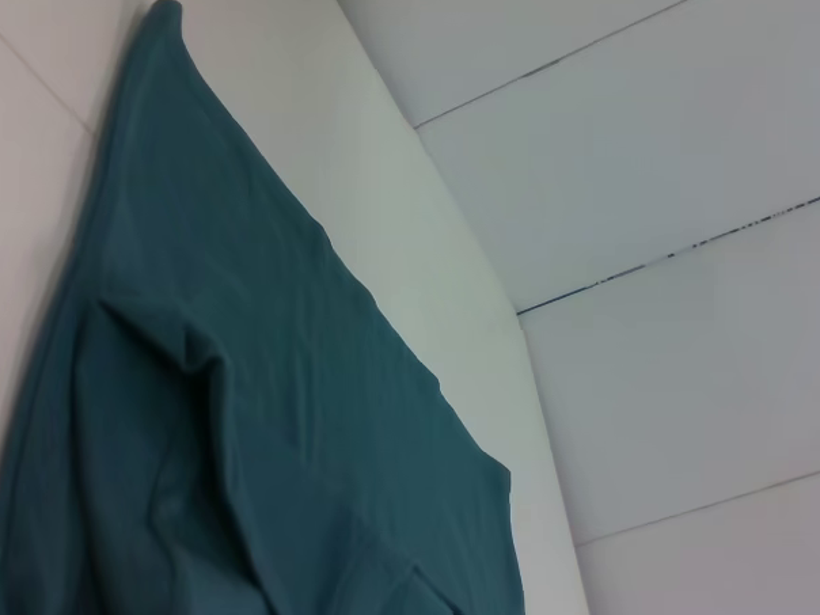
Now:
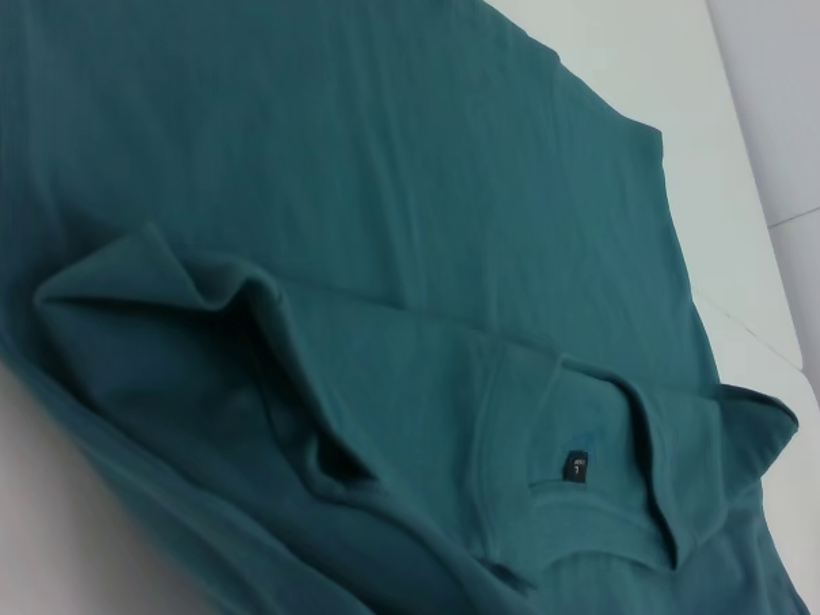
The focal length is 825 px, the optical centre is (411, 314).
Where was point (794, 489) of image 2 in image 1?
out of view
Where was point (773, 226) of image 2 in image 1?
[578, 545]
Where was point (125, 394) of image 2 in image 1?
[60, 596]
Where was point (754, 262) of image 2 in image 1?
[563, 576]
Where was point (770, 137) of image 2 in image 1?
[577, 466]
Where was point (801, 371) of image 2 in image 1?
out of view
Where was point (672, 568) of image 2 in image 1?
out of view
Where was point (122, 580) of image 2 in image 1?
out of view
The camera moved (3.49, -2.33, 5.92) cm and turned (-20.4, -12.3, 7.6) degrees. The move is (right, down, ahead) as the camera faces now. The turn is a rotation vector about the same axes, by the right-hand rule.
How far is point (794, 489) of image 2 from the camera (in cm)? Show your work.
Same point in image 1: out of view, so can't triangulate
Depth ≈ 68.0 cm
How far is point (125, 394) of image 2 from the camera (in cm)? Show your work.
Same point in image 1: (60, 596)
Lens distortion: small
With the camera's turn undone = (60, 596) rotated by (20.4, 12.3, -7.6) degrees = (286, 312)
Disparity in x = 286 − 125 = 161 px
Pixels from centre = 286 − 411 = -125 px
Depth = (focal length × move right − pixels from centre × move ahead) ÷ disparity = (825 × 3.49 − (-125) × 5.92) ÷ 161 = (2879.25 − (-740)) ÷ 161 = 3619.25 ÷ 161 = 22.5 cm
